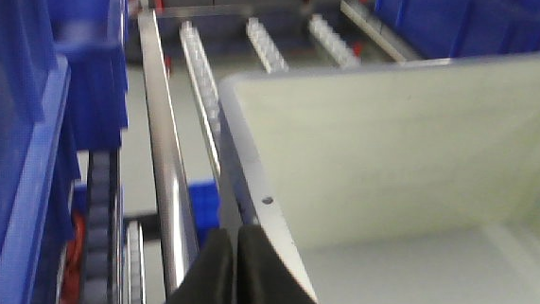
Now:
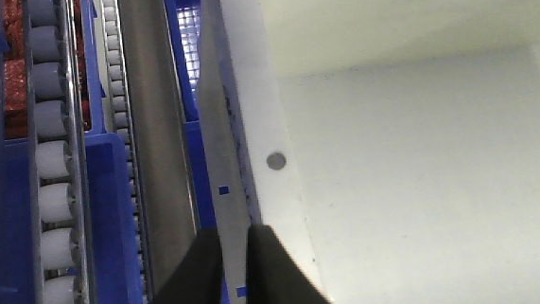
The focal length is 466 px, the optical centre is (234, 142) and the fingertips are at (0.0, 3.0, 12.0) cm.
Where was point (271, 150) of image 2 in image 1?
[264, 196]
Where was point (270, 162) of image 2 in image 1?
[263, 201]
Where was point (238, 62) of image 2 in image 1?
[244, 160]
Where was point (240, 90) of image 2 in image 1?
[246, 173]
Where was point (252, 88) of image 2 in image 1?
[252, 171]
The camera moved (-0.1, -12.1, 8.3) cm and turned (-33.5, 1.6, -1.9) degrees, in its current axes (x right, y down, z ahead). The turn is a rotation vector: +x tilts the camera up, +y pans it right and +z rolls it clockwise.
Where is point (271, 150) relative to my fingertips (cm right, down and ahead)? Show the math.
Match in image 1: (264, 196)
Lens distortion: small
Without the rotation = (264, 196) rotated by (33.5, -1.6, 1.9) degrees = (256, -93)
Parallax in y = -93 - 150 = -243 px
Pixels from centre = -93 - 142 = -235 px
Depth = (focal length * move down - pixels from centre * move ahead) / parallax = (466 * (-12.1) - (-235) * 8.3) / (-243) = (-5638.6 - (-1950.5)) / (-243) = -3688.1 / (-243) = 15.2 cm
Right of the camera = (x - centre x) * depth / focal length = (271 - 234) * 15.2 / 466 = 1.2 cm
Down from the camera = (y - centre y) * depth / focal length = (150 - 142) * 15.2 / 466 = 0.3 cm
Offset = (right, down, depth) - fingertips = (1.2, 0.3, 15.2) - (0.0, 3.0, 12.0) = (1.2, -2.7, 3.2) cm
Is that point where the fingertips would close? no
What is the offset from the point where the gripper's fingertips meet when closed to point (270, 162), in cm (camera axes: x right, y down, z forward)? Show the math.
Match in image 1: (263, 201)
Lens distortion: small
Without the rotation = (263, 201) rotated by (33.5, -1.6, 1.9) degrees = (255, -87)
Parallax in y = -87 - 162 = -249 px
Pixels from centre = -87 - 142 = -229 px
Depth = (focal length * move down - pixels from centre * move ahead) / parallax = (466 * (-12.1) - (-229) * 8.3) / (-249) = (-5638.6 - (-1900.7)) / (-249) = -3737.9 / (-249) = 15.0 cm
Right of the camera = (x - centre x) * depth / focal length = (270 - 234) * 15.0 / 466 = 1.2 cm
Down from the camera = (y - centre y) * depth / focal length = (162 - 142) * 15.0 / 466 = 0.6 cm
Offset = (right, down, depth) - fingertips = (1.2, 0.6, 15.0) - (0.0, 3.0, 12.0) = (1.2, -2.4, 3.0) cm
Is that point where the fingertips would close? no
